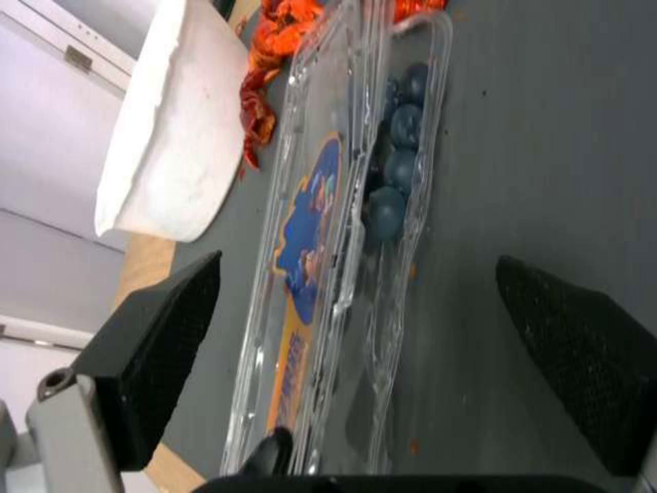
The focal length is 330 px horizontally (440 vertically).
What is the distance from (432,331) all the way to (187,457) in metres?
0.24

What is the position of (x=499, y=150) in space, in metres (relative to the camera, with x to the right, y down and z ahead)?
(0.075, -0.033, 0.145)

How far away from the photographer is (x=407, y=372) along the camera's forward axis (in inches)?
6.00

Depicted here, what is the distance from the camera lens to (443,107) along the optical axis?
0.17 m

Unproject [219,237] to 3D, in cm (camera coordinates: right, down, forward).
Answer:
(-11.3, -1.0, 34.0)

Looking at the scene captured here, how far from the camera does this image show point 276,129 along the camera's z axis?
30.7 centimetres

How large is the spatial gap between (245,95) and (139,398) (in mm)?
280

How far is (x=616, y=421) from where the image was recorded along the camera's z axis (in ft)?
0.24

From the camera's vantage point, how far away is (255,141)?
0.30 m

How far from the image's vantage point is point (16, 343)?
0.61 m

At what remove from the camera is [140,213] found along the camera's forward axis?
0.32 m

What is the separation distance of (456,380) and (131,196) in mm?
290

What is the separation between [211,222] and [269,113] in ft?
0.39

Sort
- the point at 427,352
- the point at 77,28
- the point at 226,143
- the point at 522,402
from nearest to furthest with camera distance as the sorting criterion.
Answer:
the point at 522,402
the point at 427,352
the point at 226,143
the point at 77,28

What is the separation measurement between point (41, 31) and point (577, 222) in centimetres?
91.4

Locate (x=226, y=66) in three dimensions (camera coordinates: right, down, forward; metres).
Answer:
(-0.100, -0.136, 0.323)

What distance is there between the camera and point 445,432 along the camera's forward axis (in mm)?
134

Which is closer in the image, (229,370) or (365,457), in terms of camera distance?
(365,457)

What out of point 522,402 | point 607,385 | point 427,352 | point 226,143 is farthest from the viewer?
point 226,143

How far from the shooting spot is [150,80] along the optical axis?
17.08 inches

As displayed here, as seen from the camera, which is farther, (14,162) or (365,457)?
(14,162)

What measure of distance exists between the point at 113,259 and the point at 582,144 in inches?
44.92

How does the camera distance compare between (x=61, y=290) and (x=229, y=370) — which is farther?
(x=61, y=290)
